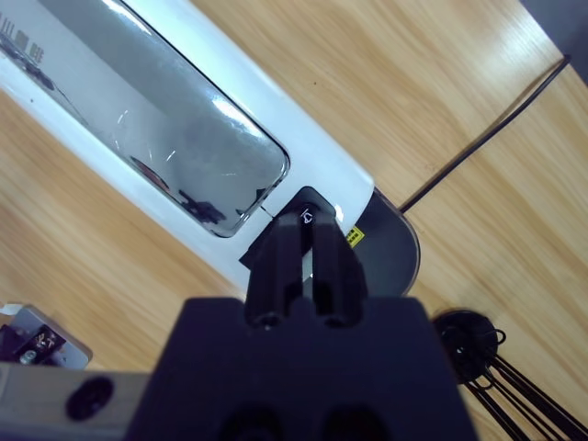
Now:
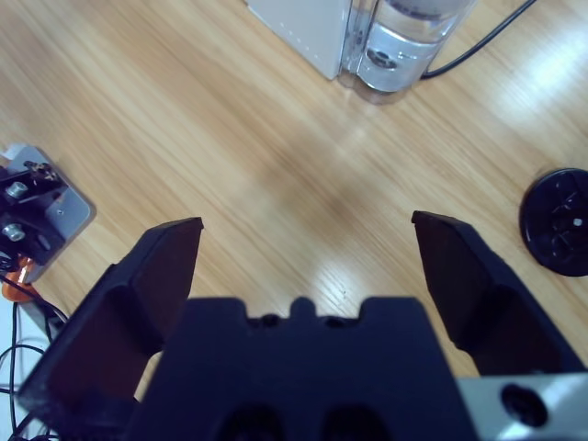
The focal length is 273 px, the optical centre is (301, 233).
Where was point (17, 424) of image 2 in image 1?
out of view
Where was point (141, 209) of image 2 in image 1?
[129, 353]
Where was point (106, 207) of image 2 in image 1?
[99, 351]
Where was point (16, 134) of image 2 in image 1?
[7, 293]
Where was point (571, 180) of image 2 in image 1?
[457, 319]
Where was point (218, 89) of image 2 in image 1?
[178, 255]
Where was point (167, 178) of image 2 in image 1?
[145, 327]
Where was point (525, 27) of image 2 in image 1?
[439, 189]
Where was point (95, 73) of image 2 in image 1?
[65, 242]
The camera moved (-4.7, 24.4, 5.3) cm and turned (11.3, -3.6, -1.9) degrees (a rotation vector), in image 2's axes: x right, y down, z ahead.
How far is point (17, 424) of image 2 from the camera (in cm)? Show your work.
Same point in image 1: out of view, so can't triangulate
Depth ≈ 27.8 cm
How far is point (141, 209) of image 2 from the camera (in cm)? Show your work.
Same point in image 1: (129, 353)
Lens distortion: small
Without the rotation = (129, 353) rotated by (-11.3, 3.6, 1.9) degrees = (130, 411)
Shift in y = 411 - 209 = 202 px
Pixels from centre = 411 - 233 = 178 px
Depth = (focal length · move down - pixels from centre · move ahead) / shift = (273 · 24.4 - 178 · 5.3) / 202 = (6661.2 - 943.4) / 202 = 5717.8 / 202 = 28.3 cm
